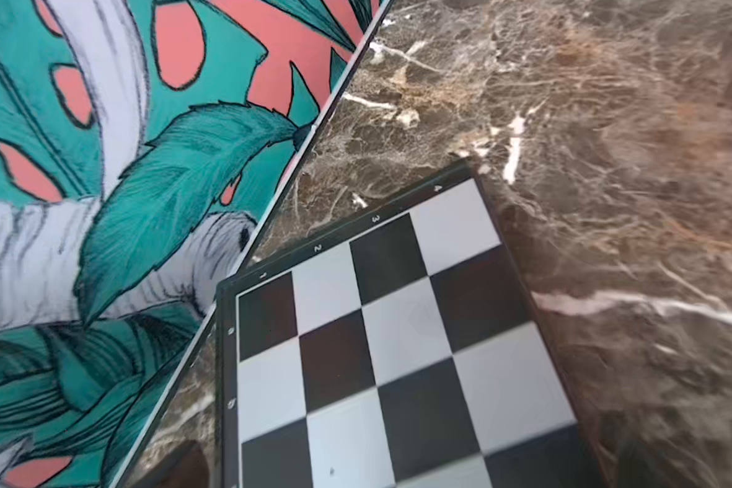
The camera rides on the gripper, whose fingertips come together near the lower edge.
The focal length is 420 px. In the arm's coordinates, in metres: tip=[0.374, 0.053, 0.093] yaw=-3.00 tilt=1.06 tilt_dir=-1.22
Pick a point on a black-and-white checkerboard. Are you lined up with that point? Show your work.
Black-and-white checkerboard: pixel (379, 410)
Spot straight below the gripper: (464, 472)
Gap right in the picture ≈ -0.031 m
Gap up in the picture ≈ 0.019 m
Picture right, in the arm's axes = (cos(yaw), sin(yaw)) = (cos(-3.00), sin(-3.00)) = (-0.990, -0.141)
Picture up, in the arm's axes = (-sin(yaw), cos(yaw)) = (0.141, -0.990)
Move = gap right × picture right + gap up × picture up = -0.031 × (-0.990, -0.141) + 0.019 × (0.141, -0.990) = (0.033, -0.014) m
Goal = tip + move = (0.374, 0.053) + (0.033, -0.014) = (0.407, 0.039) m
Length of the move = √(0.033² + (-0.014)²) = 0.036 m
Lined up (within 0.02 m)? 0.036 ≥ 0.02, so no
